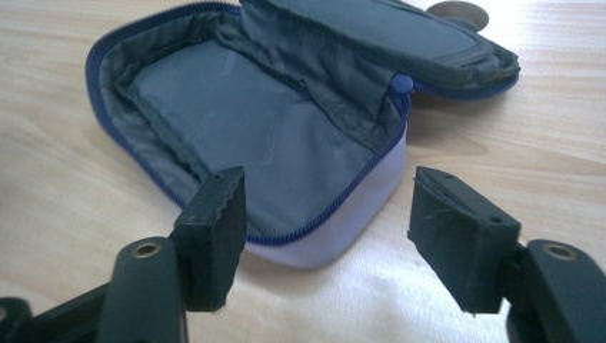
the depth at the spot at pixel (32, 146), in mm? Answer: 235 mm
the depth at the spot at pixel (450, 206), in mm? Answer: 77 mm
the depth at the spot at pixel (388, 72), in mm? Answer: 175 mm
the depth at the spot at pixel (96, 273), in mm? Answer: 173 mm
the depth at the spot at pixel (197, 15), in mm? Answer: 249 mm
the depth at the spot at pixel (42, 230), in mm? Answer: 193 mm
